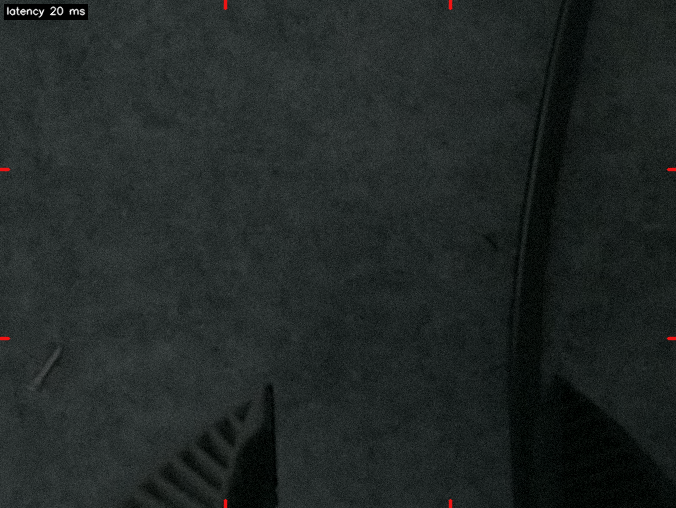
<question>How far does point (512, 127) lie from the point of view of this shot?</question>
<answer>About 14.2 cm from the camera.</answer>
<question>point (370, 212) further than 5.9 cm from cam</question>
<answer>yep</answer>
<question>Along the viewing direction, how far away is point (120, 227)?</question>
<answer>Roughly 15.0 cm.</answer>
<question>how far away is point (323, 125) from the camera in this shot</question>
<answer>Estimated at 14.6 cm.</answer>
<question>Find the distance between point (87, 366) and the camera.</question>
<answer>About 15.0 cm from the camera.</answer>
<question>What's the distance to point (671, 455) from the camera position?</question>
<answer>Depth: 13.7 cm.</answer>
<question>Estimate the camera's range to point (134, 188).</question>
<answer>I'd estimate 15.0 cm.</answer>
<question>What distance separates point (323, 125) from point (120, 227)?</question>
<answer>About 4.3 cm.</answer>
